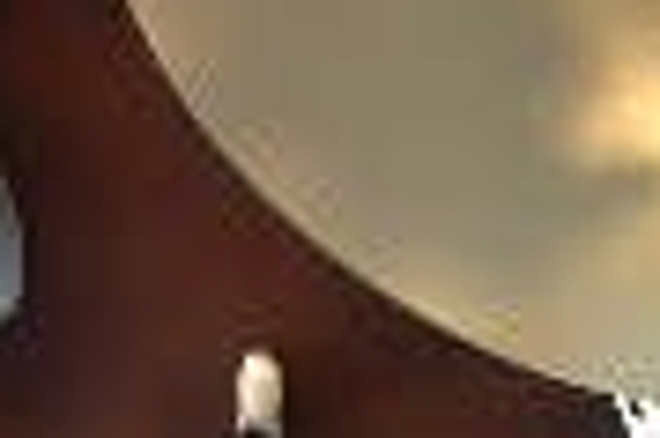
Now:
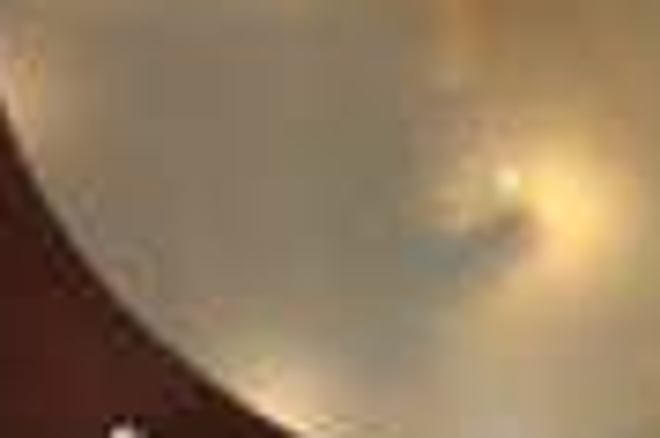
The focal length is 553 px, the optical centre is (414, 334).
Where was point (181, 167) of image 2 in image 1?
[325, 78]
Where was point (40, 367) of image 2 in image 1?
[174, 303]
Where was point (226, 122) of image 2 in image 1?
[368, 29]
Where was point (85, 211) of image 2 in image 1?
[228, 131]
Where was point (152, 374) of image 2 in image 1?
[282, 304]
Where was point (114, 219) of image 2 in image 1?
[259, 136]
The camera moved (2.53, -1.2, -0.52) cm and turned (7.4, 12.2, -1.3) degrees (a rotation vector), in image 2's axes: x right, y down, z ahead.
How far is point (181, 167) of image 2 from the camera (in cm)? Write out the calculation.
Match in image 1: (325, 78)
Lens distortion: too large to triangulate
Depth: about 31.3 cm
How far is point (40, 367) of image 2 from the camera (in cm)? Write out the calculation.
Match in image 1: (174, 303)
Lens distortion: too large to triangulate
Depth: about 116.5 cm
